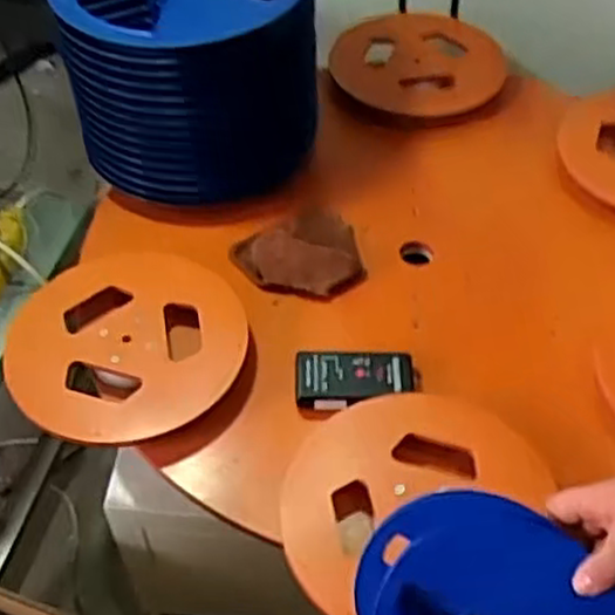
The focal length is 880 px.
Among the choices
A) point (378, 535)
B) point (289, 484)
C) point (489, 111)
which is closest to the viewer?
point (378, 535)

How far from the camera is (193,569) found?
1071 mm

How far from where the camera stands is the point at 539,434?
928 mm

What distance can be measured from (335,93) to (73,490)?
714 mm

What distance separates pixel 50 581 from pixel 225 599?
0.332 meters

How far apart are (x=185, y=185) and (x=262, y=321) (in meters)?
0.211

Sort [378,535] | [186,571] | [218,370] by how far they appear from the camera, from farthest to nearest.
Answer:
[186,571]
[218,370]
[378,535]

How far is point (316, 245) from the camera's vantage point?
1.053 m

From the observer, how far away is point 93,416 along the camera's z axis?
0.927 metres

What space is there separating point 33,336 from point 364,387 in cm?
36.9

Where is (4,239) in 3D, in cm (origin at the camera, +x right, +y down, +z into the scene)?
(-39.0, -8.7, 113.8)

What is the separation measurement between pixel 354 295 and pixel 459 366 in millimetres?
156

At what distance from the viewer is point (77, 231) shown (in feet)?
4.154

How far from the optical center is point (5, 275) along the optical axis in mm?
1110

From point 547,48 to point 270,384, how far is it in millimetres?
805

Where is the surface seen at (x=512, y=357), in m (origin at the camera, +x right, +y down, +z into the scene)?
(0.236, 0.058, 1.016)

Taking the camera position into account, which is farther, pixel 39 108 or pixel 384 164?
pixel 39 108

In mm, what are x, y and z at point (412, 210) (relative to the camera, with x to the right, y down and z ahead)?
(133, -122, 1113)

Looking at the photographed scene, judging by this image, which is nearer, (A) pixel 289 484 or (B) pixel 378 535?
(B) pixel 378 535

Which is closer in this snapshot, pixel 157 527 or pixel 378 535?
pixel 378 535

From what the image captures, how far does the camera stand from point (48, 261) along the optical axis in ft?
4.070

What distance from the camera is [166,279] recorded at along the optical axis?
104.0cm

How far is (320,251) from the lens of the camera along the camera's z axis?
104.8 cm
